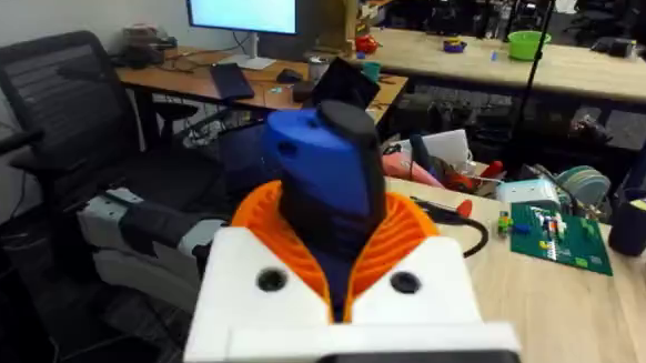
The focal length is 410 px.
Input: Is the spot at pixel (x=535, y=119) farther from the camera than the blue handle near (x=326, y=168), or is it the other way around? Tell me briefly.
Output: The spot at pixel (x=535, y=119) lies farther out.
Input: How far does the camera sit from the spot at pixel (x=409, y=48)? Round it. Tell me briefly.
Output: Looks like 247cm.
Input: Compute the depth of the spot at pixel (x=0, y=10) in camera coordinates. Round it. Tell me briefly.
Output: About 179cm from the camera.
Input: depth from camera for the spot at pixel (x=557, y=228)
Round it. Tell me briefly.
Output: I'd estimate 78cm.
